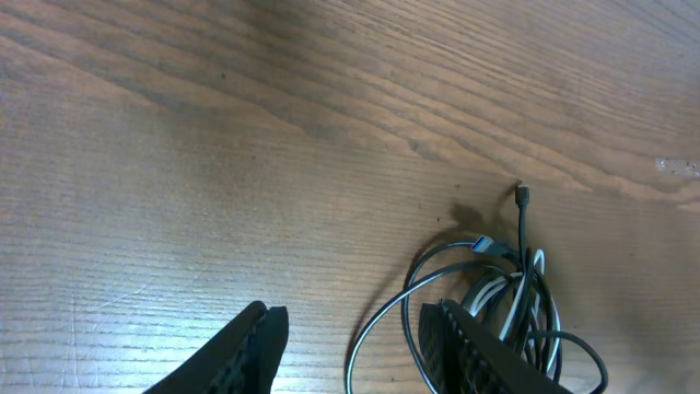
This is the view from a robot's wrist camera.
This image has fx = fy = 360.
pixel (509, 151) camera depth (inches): 11.9
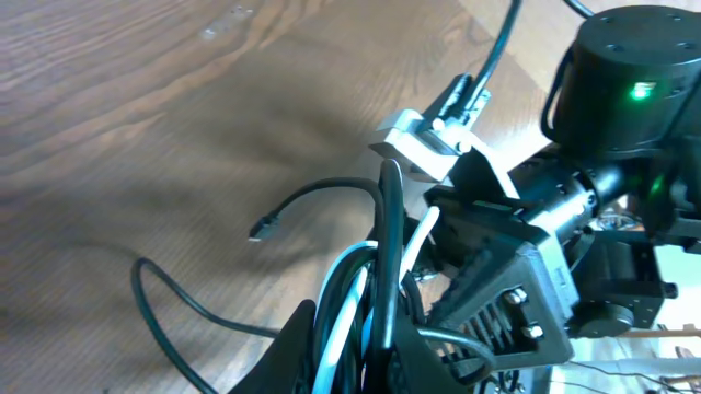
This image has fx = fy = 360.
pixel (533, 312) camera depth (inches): 5.9
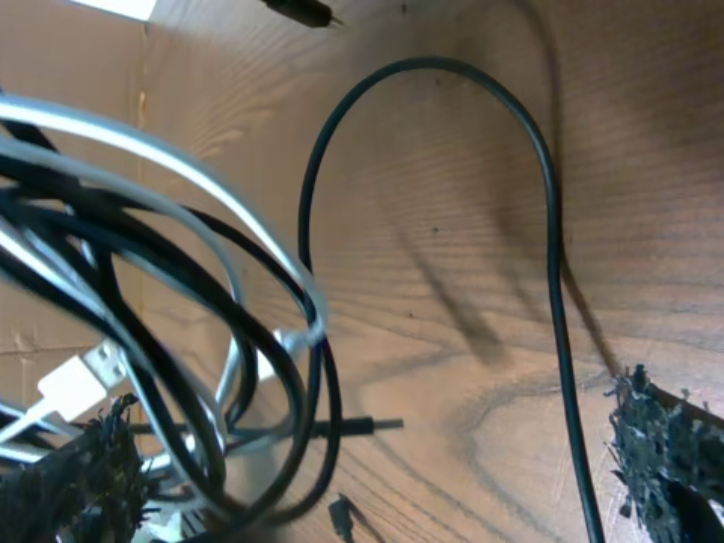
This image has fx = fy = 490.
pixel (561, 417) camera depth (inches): 7.5
